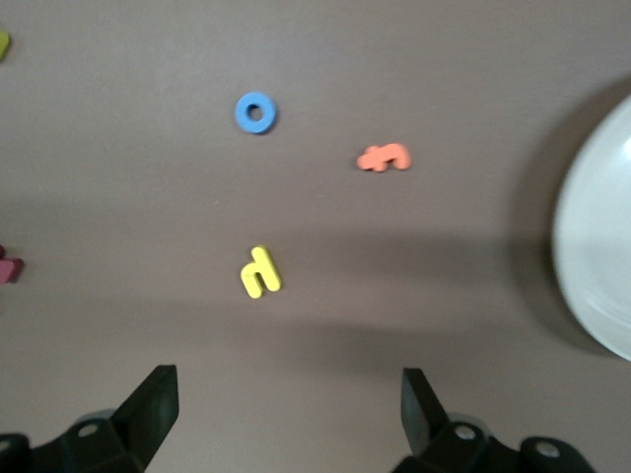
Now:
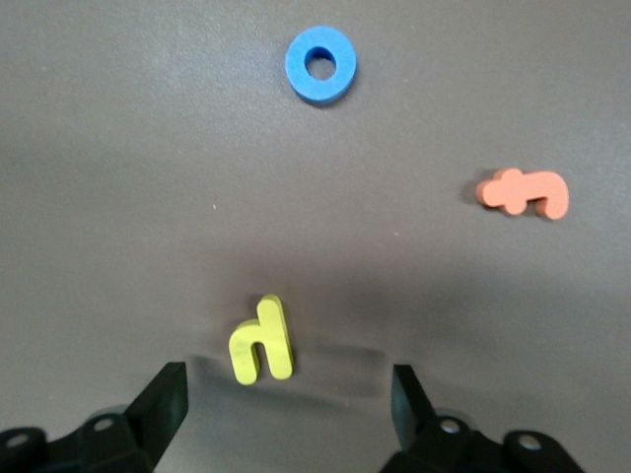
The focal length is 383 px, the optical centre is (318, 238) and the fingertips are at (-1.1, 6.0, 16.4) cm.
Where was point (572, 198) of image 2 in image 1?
[412, 155]
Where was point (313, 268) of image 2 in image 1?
[279, 225]
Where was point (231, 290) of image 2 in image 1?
[235, 247]
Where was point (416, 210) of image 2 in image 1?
[327, 180]
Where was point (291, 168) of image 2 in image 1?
[253, 171]
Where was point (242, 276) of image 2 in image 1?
[239, 238]
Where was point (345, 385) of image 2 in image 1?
[313, 288]
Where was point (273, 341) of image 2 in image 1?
[266, 270]
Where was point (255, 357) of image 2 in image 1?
[257, 281]
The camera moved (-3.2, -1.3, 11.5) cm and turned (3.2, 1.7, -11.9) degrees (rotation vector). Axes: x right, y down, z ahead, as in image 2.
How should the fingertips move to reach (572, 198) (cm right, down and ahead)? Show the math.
Same point in image 1: (412, 155)
Lens distortion: small
Corrected for the turn = (412, 155) rotated by (-3.2, -1.7, 11.9) degrees = (412, 197)
Disparity in x = 412 - 572 = -160 px
Pixels from centre = 412 - 318 = 94 px
Depth = (focal length × move right - pixels from centre × move ahead) / disparity = (383 × (-3.2) - 94 × 11.5) / (-160) = (-1225.6 - 1081) / (-160) = -2306.6 / (-160) = 14.4 cm
Right of the camera ≈ 9.7 cm
Down from the camera ≈ -1.5 cm
Offset = (right, down, depth) - fingertips = (9.7, -1.5, 14.4) - (-1.1, 6.0, 16.4) = (10.8, -7.5, -2.0) cm
Between the fingers? no
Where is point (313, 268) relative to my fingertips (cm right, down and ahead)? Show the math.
Same point in image 1: (279, 225)
Lens distortion: small
Corrected for the turn = (279, 225) rotated by (-3.2, -1.7, 11.9) degrees = (269, 237)
Disparity in x = 269 - 313 = -44 px
Pixels from centre = 269 - 318 = -49 px
Depth = (focal length × move right - pixels from centre × move ahead) / disparity = (383 × (-3.2) - (-49) × 11.5) / (-44) = (-1225.6 - (-563.5)) / (-44) = -662.1 / (-44) = 15.0 cm
Right of the camera = (x - centre x) × depth / focal length = (313 - 318) × 15.0 / 383 = -0.2 cm
Down from the camera = (y - centre y) × depth / focal length = (268 - 238) × 15.0 / 383 = 1.2 cm
Offset = (right, down, depth) - fingertips = (-0.2, 1.2, 15.0) - (-1.1, 6.0, 16.4) = (0.9, -4.8, -1.4) cm
Between the fingers? no
